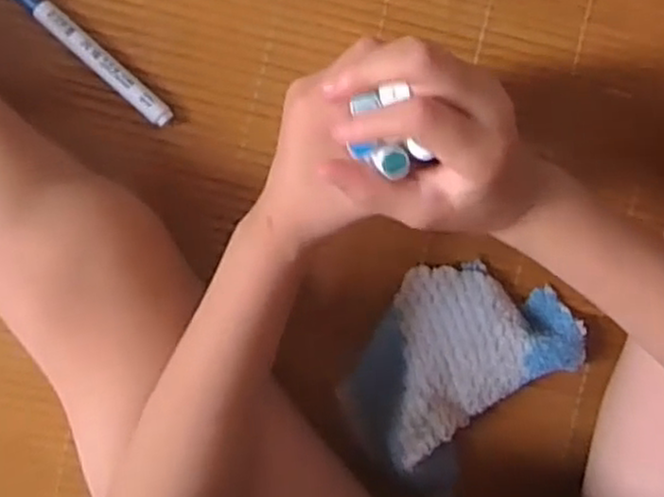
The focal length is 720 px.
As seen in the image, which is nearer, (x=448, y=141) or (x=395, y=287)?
(x=448, y=141)

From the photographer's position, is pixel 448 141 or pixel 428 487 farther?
pixel 428 487

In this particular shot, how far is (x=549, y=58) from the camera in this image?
41.2 cm

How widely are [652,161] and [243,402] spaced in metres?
0.279

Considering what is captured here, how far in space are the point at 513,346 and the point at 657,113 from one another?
170 millimetres

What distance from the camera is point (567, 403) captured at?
443 millimetres

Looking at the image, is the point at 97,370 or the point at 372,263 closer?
the point at 97,370

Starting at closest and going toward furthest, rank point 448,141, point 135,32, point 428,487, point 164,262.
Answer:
point 448,141 < point 164,262 < point 135,32 < point 428,487

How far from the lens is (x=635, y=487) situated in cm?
37.8

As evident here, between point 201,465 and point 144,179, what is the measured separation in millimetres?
171

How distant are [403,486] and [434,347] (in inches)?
3.87

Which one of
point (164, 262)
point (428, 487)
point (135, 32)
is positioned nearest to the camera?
point (164, 262)

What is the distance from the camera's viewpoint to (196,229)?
421mm

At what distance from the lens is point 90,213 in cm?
35.1

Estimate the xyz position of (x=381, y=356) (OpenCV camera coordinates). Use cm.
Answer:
(3.0, 6.3, 42.9)

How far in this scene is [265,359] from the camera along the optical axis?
0.341m

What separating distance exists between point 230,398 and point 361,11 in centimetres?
22.6

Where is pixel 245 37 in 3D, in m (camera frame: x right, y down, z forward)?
(-0.049, -0.122, 0.410)

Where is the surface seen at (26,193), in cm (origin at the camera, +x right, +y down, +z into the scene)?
(-13.9, -2.6, 34.3)

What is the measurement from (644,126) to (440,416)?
214mm

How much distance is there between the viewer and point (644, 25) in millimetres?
408

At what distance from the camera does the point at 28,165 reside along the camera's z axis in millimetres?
349

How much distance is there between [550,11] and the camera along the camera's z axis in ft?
1.338
